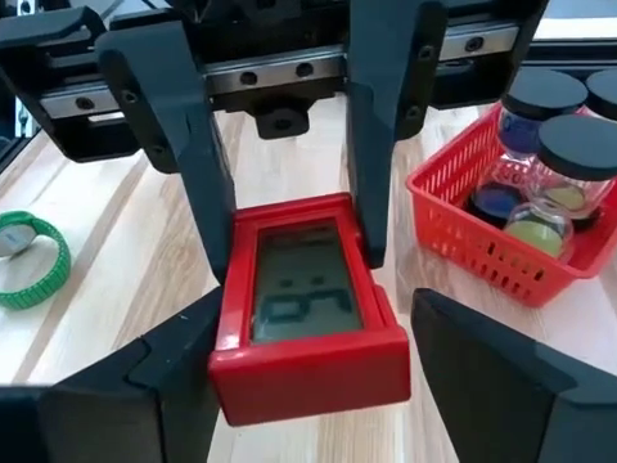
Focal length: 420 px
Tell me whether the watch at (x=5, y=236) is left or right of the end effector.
Left for the watch at (x=5, y=236).
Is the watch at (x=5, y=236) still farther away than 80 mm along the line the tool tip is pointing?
Yes
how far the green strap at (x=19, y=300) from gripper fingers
25.6 cm, roughly.
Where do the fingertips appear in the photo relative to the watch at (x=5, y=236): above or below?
The fingertips appear below the watch at (x=5, y=236) in the photo.
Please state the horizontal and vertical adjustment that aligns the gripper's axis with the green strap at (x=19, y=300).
The gripper should go 18.9 cm left and 8.4 cm down.
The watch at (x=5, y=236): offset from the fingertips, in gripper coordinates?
In the end effector's own frame, reaching the watch at (x=5, y=236) takes a move of 21.4 cm left, 5.2 cm down and 18.7 cm forward.
